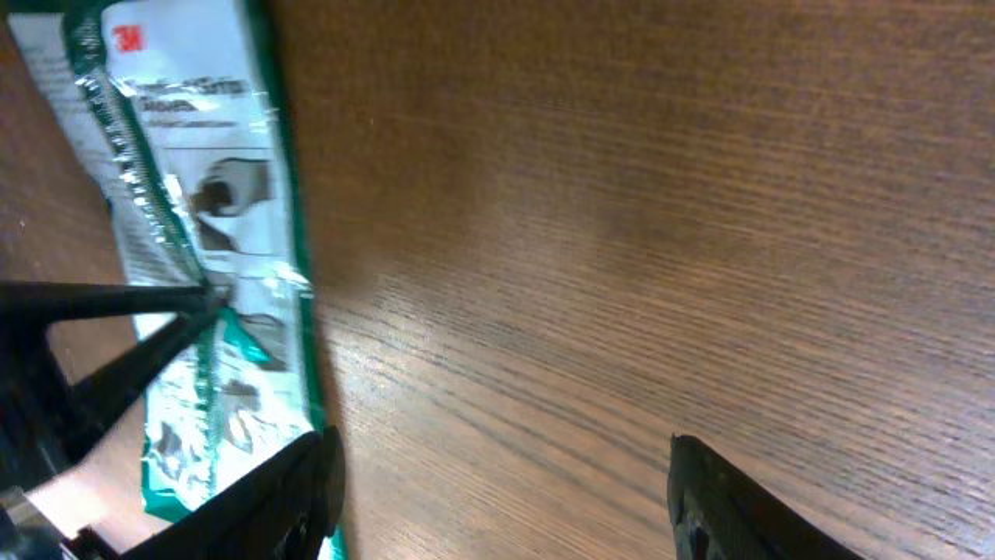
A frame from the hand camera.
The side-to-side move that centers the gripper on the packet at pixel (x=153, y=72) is 14.4 cm left.
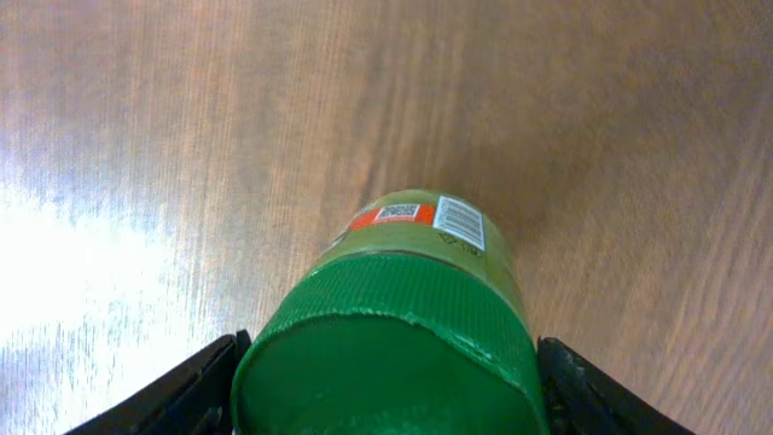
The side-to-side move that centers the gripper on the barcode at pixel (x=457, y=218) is 2.2 cm right.
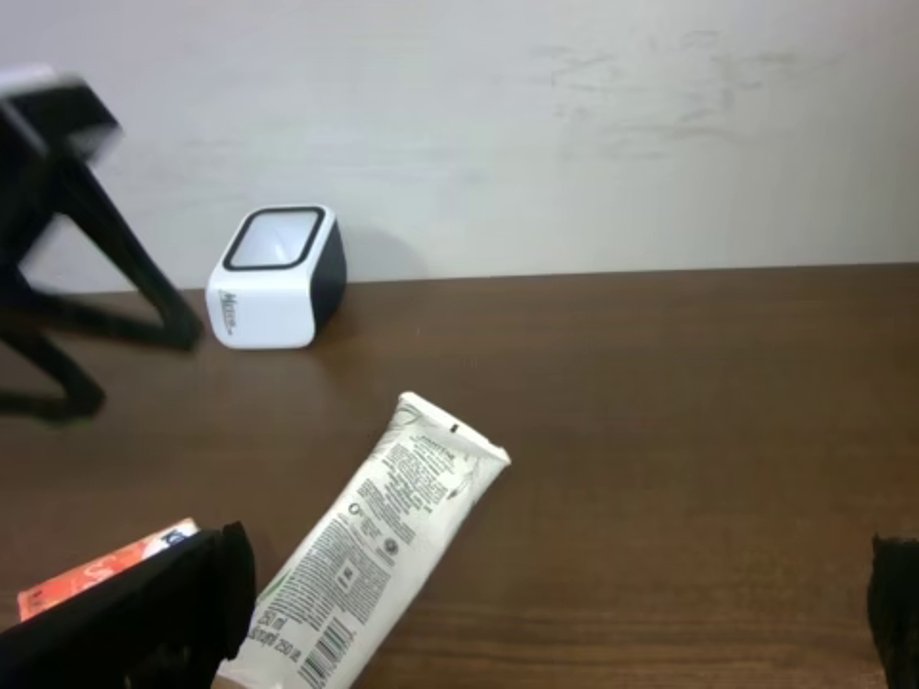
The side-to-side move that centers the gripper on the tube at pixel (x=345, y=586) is 8.4 cm left.
